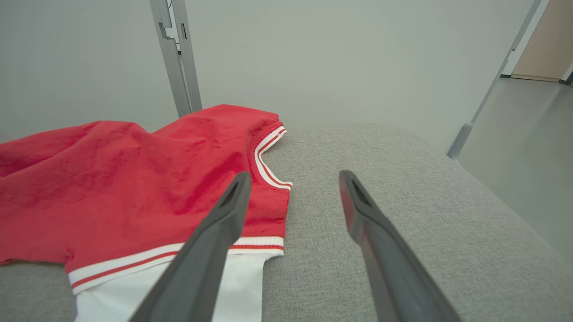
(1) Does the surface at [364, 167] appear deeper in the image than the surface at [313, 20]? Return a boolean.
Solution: False
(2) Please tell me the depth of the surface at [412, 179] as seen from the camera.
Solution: 298 mm.
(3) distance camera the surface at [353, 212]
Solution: 85 mm.
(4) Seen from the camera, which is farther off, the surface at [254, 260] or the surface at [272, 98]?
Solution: The surface at [272, 98].
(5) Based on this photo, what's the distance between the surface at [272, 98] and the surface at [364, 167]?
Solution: 446 mm.
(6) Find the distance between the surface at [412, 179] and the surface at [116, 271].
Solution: 334 mm.
